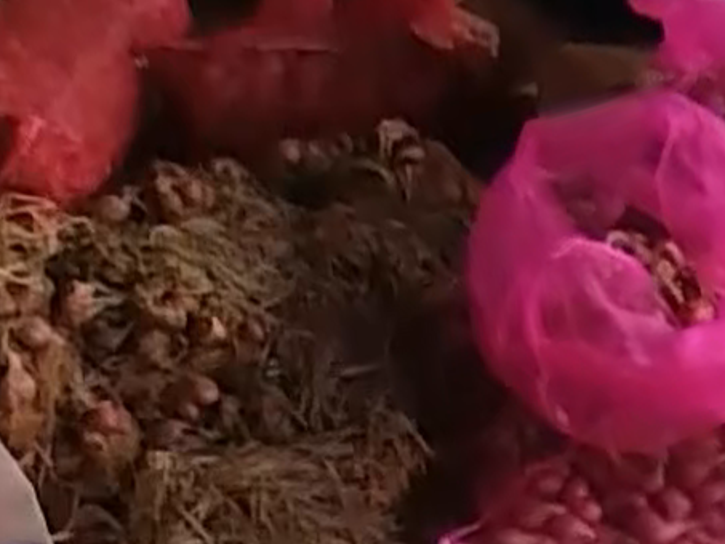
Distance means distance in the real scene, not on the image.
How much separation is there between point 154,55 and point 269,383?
0.602 metres

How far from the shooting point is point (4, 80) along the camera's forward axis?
1326 mm

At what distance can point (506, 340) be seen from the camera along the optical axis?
1.069 m

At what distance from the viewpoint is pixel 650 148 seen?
3.751ft

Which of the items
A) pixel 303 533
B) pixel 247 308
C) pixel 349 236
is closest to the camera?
pixel 303 533

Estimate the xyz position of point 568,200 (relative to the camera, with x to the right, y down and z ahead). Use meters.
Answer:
(0.199, -0.068, 1.189)

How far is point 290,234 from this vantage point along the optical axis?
1.326 meters

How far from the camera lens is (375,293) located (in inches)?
49.52

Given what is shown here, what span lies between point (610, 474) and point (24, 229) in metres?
0.647

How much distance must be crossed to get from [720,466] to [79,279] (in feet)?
1.979

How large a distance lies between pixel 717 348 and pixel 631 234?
0.252 meters

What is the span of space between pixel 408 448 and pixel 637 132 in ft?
1.203

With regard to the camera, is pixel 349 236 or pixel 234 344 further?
pixel 349 236

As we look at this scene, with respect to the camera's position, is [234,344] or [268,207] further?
[268,207]

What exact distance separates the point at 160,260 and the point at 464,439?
13.17 inches

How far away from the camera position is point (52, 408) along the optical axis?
1.084 metres

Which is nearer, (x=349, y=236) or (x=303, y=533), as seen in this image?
(x=303, y=533)

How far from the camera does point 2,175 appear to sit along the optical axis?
4.242 feet

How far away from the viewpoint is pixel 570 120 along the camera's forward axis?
1.205 metres

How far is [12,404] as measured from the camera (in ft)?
3.511

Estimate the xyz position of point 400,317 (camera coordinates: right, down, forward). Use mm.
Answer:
(39, 47, 1253)

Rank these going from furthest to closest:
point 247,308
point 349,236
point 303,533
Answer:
point 349,236
point 247,308
point 303,533

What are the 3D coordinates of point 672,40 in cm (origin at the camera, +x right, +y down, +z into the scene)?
(33.3, -24.8, 133.1)
